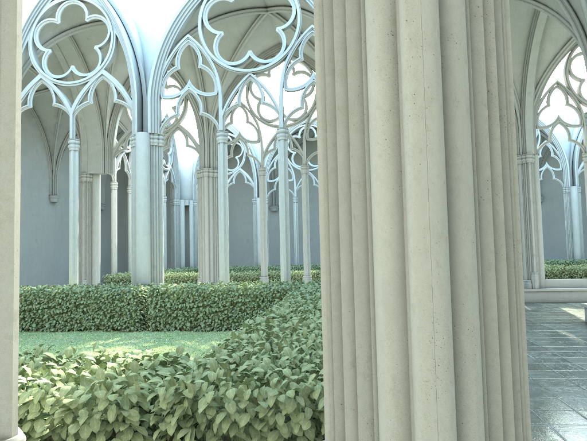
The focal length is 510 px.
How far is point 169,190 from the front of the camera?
2879 cm

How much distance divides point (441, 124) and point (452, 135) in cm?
9

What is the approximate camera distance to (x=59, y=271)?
70.0 ft

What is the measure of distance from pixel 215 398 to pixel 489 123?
1.64 m

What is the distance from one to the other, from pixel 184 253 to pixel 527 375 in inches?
891

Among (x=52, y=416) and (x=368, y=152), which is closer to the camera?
(x=368, y=152)

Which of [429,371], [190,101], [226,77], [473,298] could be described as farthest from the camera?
[190,101]

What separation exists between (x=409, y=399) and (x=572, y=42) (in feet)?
48.3

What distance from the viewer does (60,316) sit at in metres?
9.79

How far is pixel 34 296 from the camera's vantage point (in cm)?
989

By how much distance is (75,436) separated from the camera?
7.59ft

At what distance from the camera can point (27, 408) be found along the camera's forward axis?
7.61 ft

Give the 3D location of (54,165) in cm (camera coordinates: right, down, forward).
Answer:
(-982, -225, 2092)

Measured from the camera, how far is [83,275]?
608 inches

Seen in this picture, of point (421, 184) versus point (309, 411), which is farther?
point (309, 411)

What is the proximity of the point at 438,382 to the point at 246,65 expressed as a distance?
590 inches

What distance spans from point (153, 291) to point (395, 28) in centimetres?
880

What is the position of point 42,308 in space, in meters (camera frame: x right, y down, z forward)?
(-4.85, 1.70, 9.80)

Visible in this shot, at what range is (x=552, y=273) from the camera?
15.1 m

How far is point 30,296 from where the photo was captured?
9854 mm

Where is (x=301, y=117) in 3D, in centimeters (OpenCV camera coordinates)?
(23, -308, 1524)

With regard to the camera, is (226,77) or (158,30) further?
(226,77)

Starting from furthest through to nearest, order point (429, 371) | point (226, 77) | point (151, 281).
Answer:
point (226, 77) → point (151, 281) → point (429, 371)
